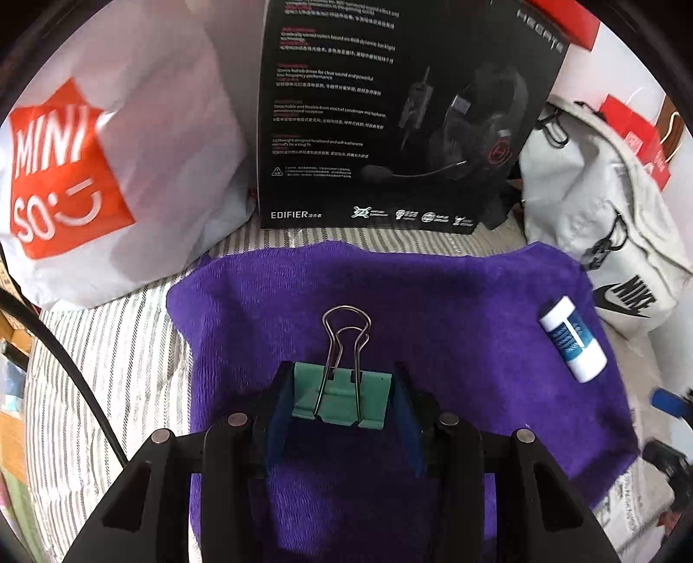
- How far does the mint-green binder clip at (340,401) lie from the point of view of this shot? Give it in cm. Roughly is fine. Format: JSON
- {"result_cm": 11}
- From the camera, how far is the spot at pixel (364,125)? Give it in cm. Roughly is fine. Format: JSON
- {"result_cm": 14}
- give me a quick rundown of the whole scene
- A green binder clip sits between two black gripper fingers over a purple cloth, with a small white bottle with a blue label off to the right. Behind the cloth are a white Miniso bag, a black Edifier headset box and a white Nike bag, all on striped fabric.
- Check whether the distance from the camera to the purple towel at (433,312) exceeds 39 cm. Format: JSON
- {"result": false}
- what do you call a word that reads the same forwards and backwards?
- It's called a palindrome.
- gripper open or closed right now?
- Partly open, fingers either side of the clip
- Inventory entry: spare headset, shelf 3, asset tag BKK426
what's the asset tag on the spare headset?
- The asset tag is BKK426.
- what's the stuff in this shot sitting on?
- Purple cloth over striped fabric
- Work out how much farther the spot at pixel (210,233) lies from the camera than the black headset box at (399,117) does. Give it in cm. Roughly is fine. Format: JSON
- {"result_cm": 3}
